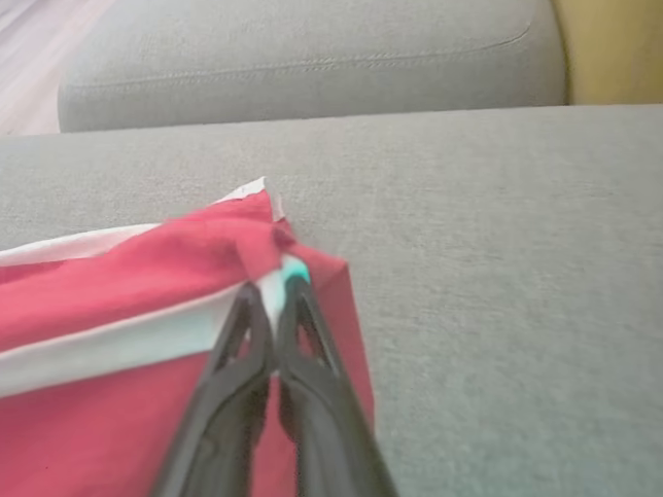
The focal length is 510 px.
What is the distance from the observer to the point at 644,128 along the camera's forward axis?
0.312 metres

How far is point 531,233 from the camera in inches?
9.99

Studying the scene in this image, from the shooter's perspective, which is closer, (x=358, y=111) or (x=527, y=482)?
(x=527, y=482)

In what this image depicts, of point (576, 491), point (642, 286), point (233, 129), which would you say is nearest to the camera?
point (576, 491)

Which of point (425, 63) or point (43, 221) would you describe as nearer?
point (43, 221)

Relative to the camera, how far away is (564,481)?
0.178 meters

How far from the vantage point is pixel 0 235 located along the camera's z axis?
0.308 metres

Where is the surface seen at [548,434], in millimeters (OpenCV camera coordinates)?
(76, 66, 189)

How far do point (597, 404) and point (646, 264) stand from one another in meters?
0.075

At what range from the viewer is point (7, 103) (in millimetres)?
1286

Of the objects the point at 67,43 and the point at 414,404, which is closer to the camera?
the point at 414,404

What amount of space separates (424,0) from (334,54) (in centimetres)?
10.4

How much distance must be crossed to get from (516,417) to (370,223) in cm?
11.8

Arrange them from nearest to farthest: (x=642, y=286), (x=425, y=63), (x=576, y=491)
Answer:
(x=576, y=491) → (x=642, y=286) → (x=425, y=63)

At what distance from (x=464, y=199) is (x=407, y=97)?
0.245 meters

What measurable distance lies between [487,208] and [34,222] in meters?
0.277

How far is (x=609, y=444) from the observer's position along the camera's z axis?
0.185 m

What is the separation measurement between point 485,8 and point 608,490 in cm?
45.0

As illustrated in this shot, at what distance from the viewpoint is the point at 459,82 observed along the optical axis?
1.595 ft

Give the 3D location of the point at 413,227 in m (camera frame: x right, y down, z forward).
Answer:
(0.041, -0.010, 0.265)

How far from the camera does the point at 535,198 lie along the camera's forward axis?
0.272 m

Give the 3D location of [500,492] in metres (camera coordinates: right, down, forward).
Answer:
(0.057, 0.083, 0.177)

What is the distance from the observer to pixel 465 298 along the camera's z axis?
0.231m
